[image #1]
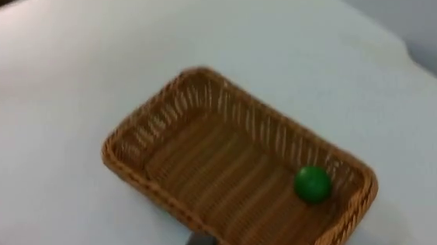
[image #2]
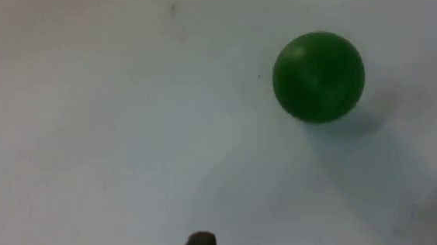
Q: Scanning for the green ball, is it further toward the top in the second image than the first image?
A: yes
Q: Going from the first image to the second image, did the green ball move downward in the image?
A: no
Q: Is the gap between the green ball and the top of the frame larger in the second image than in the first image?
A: no
